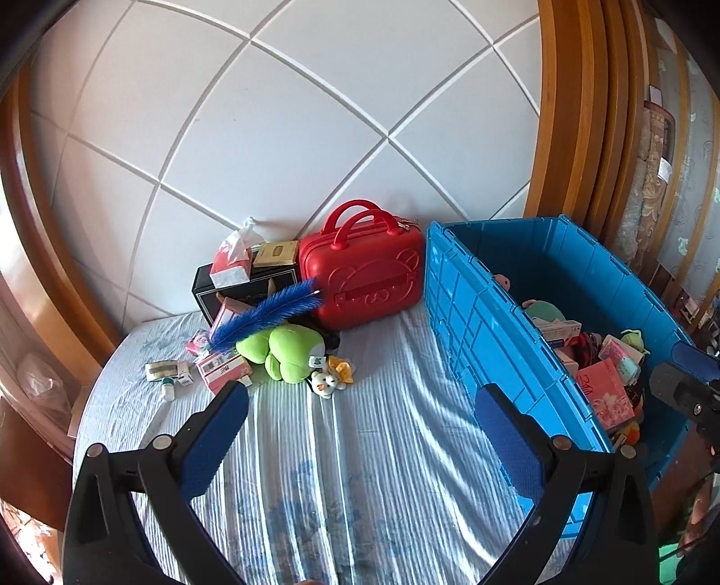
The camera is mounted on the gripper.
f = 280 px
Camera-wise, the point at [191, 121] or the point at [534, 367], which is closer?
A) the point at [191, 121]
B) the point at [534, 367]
B) the point at [534, 367]

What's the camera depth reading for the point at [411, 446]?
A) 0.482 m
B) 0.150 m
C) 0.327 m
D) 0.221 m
A) 0.482 m

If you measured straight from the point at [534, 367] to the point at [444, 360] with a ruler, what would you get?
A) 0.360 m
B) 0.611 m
A) 0.360 m

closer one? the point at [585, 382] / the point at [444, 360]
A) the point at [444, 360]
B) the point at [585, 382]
B) the point at [585, 382]

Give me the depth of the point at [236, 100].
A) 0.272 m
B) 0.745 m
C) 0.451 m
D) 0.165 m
C) 0.451 m

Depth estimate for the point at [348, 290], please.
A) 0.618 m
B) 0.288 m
A) 0.618 m

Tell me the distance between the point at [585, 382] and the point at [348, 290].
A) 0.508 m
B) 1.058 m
A) 0.508 m

